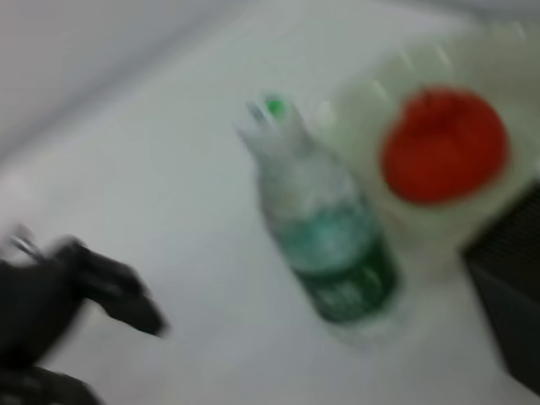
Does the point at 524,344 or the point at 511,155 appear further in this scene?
the point at 511,155

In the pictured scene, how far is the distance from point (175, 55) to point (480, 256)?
612 millimetres

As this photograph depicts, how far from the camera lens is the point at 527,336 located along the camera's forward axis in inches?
14.42

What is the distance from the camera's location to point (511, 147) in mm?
547

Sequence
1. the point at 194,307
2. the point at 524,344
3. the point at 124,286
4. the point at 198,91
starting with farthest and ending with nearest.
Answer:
the point at 198,91, the point at 194,307, the point at 124,286, the point at 524,344

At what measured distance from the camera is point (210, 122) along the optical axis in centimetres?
80.2

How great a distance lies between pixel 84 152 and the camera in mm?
866

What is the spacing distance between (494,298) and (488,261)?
0.018 m

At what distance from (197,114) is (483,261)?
20.03 inches

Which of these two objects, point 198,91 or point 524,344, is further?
point 198,91

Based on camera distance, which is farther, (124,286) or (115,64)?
(115,64)

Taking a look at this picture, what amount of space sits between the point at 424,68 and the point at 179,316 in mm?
271

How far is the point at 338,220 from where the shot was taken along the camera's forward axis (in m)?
0.415

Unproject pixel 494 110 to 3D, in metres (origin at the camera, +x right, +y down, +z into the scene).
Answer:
(0.161, -0.066, 0.546)

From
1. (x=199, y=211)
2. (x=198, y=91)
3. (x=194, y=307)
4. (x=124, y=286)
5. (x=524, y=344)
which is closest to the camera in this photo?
(x=524, y=344)

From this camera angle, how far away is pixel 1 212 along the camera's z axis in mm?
840

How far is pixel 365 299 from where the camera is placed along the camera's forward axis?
1.471ft

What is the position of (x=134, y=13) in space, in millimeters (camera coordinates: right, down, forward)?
(-150, -210, 861)

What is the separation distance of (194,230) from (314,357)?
7.97 inches

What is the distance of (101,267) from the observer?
0.484 m

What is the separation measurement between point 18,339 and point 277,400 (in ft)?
0.519

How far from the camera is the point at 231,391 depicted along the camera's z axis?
20.22 inches

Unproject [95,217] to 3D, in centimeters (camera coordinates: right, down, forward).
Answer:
(-16.6, 1.4, 75.3)
